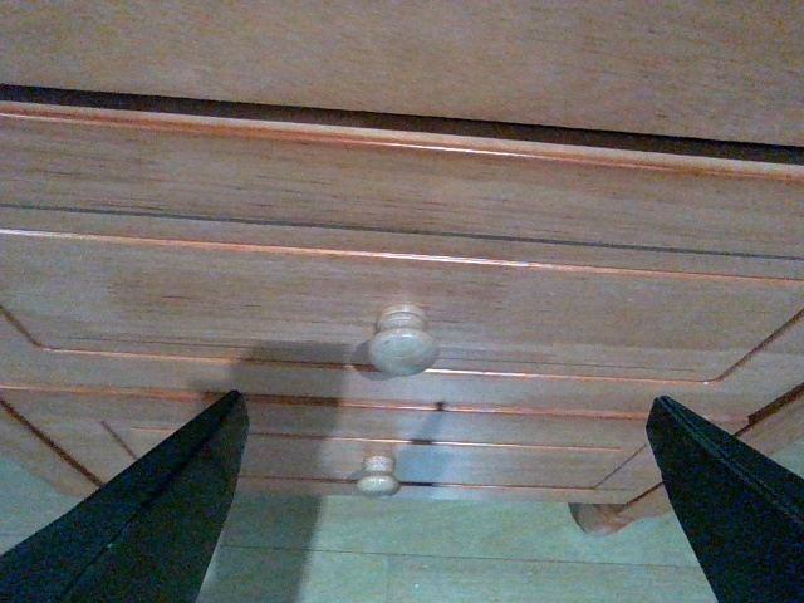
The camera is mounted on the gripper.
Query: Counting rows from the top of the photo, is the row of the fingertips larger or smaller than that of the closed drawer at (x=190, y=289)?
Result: Larger.
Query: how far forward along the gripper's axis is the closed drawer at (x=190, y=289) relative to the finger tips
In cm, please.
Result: 6.1 centimetres.
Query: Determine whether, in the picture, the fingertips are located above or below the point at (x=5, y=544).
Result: Above.
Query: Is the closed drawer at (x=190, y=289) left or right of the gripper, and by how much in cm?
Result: Left 7.5 centimetres.
